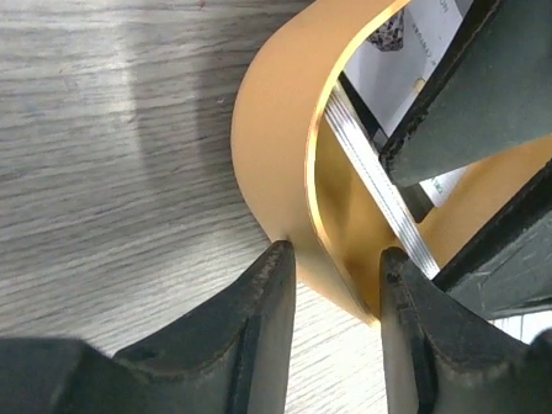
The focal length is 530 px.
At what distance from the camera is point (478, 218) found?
0.618 ft

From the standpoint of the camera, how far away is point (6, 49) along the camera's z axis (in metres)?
0.118

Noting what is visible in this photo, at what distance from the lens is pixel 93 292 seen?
144 mm

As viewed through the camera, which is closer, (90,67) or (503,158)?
(90,67)

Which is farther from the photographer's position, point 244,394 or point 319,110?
point 319,110

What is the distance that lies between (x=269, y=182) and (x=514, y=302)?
0.065m

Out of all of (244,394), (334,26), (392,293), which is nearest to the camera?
(244,394)

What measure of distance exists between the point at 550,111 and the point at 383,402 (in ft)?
0.506

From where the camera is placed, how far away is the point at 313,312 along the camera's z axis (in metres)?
0.195

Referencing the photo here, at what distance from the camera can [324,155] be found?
15.8 centimetres

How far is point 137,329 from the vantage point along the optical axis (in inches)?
6.09

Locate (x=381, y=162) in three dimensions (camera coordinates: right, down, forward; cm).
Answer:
(3.2, -1.4, 15.8)

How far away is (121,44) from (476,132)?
0.095 m

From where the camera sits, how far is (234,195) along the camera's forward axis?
0.528 feet

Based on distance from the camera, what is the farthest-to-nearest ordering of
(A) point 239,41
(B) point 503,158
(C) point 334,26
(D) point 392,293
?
1. (B) point 503,158
2. (A) point 239,41
3. (C) point 334,26
4. (D) point 392,293

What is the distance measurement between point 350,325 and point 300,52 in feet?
0.393

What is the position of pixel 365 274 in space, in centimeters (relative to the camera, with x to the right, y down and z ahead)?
(2.7, 2.0, 15.8)

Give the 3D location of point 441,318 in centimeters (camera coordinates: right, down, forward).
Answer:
(2.7, 1.8, 8.6)

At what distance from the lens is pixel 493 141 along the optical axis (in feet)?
0.470

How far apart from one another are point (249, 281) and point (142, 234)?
4.9 centimetres

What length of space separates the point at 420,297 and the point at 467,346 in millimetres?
24

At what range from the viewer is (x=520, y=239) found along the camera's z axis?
103 mm

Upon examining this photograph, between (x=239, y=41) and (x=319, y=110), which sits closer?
(x=319, y=110)
